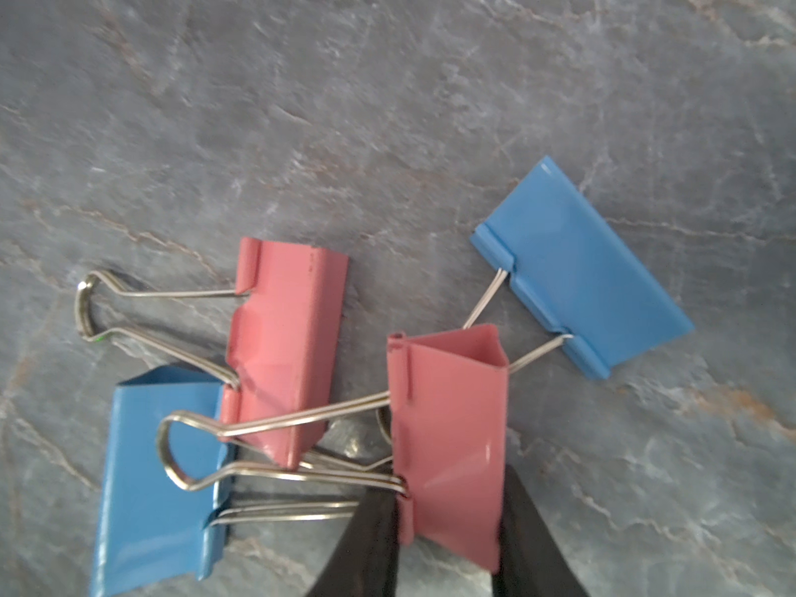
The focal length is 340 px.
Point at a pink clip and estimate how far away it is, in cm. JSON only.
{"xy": [285, 324], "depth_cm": 8.5}
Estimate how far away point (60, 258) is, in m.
0.103
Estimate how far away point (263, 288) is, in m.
0.087
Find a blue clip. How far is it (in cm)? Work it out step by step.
Location: (580, 280)
Endpoints: (507, 196), (642, 352)
Size in the image = sqrt((642 - 507)**2 + (352 - 196)**2) = 206 px
True size ~ 4.9 cm
Distance from the camera = focal length * true size / size in the image = 340 * 4.9 / 206 = 8.1 cm
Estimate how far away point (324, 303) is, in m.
0.088
